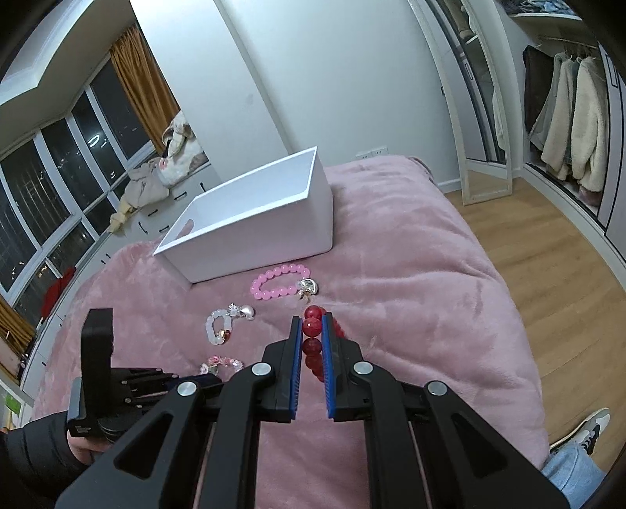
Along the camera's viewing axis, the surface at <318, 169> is 35 centimetres out.
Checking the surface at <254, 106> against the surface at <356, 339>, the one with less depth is the surface at <356, 339>.
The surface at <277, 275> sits 34 centimetres from the camera.
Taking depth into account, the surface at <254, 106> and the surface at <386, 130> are 65 centimetres apart.
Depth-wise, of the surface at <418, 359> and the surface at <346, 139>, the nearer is the surface at <418, 359>.
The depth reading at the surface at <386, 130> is 106 centimetres.
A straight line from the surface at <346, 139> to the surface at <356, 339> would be 113 centimetres long.
